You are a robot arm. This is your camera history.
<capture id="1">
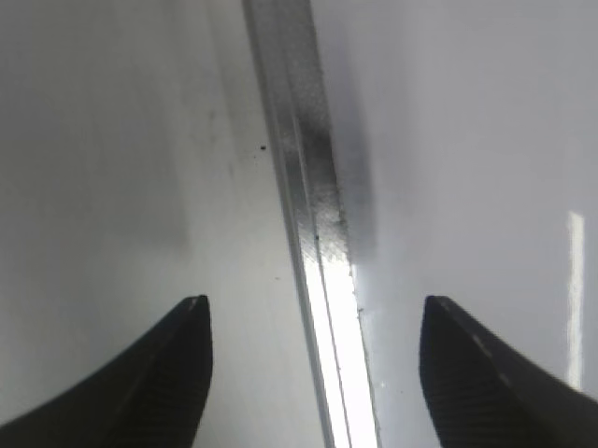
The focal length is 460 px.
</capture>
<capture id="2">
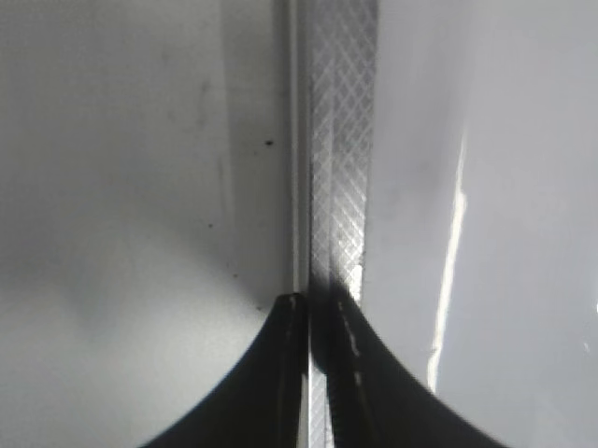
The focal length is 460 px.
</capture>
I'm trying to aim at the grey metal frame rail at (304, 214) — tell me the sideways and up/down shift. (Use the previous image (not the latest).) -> left by 0.1 cm, up by 1.1 cm
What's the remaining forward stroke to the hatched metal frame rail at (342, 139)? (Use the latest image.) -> 0.8 cm
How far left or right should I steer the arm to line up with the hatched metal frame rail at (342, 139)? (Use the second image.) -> right by 0.8 cm
